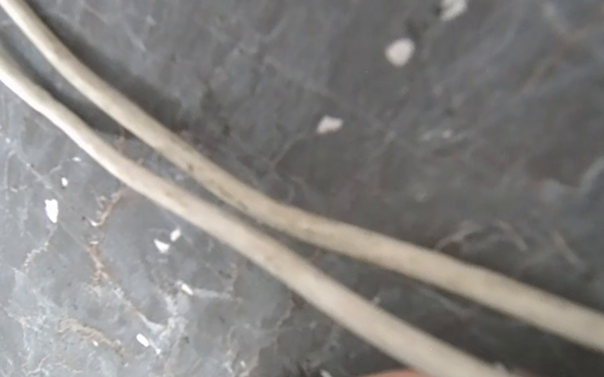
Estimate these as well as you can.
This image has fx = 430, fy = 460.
[INFO] d(the spot at pixel column 278, row 306, the spot at pixel column 115, row 107) (centimeters): 4.4
[INFO] the spot at pixel column 14, row 358 camera distance (centimeters): 15.3
[INFO] the spot at pixel column 180, row 32 z distance from camera (centimeters): 6.9
[INFO] the spot at pixel column 305, row 142 camera depth (centimeters): 6.4
